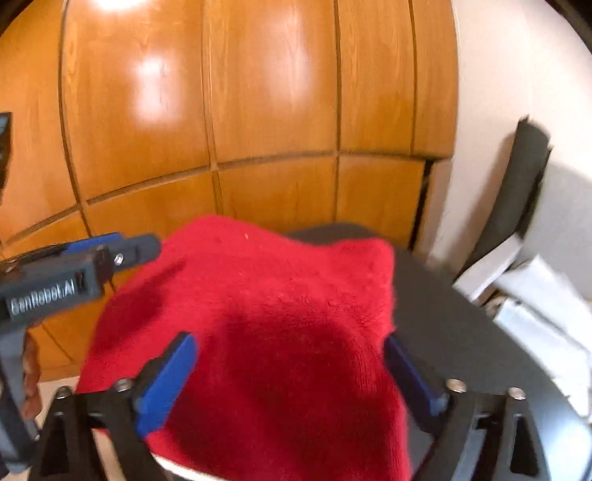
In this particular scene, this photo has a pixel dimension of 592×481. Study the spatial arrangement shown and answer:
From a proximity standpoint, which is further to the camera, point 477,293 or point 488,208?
point 488,208

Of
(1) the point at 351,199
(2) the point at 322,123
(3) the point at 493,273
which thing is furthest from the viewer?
(1) the point at 351,199

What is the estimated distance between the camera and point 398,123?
0.793 m

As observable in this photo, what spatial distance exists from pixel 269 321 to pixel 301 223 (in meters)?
0.658

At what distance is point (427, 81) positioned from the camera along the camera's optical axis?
2.488 ft

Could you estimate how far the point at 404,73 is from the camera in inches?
27.56

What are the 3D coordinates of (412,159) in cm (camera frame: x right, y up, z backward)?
(48.1, 34.2, -88.8)

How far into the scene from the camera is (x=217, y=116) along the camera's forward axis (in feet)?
1.784

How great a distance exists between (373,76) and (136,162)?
0.775m

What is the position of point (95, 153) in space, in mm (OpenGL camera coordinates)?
(-501, 237, -428)

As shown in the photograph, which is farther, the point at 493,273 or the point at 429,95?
the point at 429,95

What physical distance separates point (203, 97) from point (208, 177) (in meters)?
0.219

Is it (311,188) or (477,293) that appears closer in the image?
(477,293)

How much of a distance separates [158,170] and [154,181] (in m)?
0.034

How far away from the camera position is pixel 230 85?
0.516 meters

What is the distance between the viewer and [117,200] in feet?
1.699

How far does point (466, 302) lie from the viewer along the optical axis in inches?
15.83

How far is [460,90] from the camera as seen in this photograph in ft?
2.780

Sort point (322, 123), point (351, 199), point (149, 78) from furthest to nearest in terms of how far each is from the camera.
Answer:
point (351, 199), point (322, 123), point (149, 78)

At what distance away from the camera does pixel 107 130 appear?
0.420m

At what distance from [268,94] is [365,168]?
417 millimetres

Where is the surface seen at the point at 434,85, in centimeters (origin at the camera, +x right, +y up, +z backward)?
(60.9, 69.7, -78.1)

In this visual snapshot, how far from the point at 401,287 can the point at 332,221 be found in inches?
16.97
